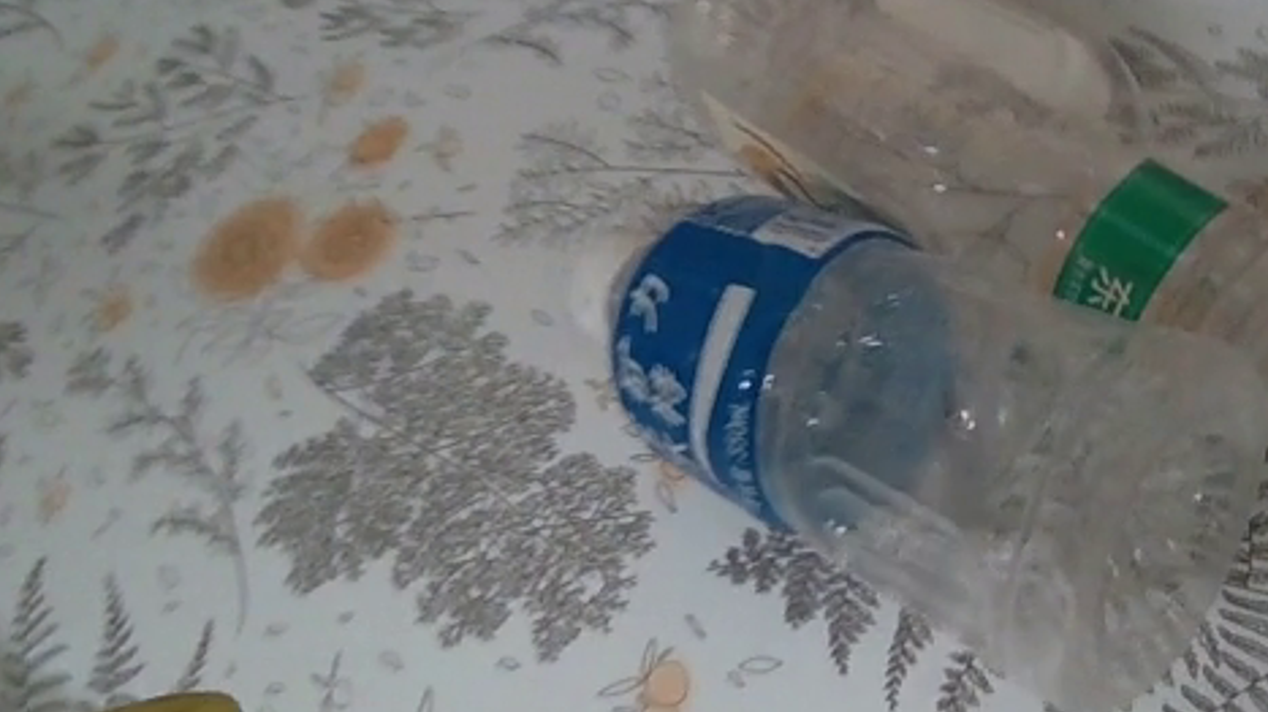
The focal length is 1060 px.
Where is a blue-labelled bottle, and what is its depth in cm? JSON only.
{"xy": [1027, 466], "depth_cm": 18.7}
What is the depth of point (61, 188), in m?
0.395
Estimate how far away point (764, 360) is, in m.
0.196
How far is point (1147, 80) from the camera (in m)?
0.273
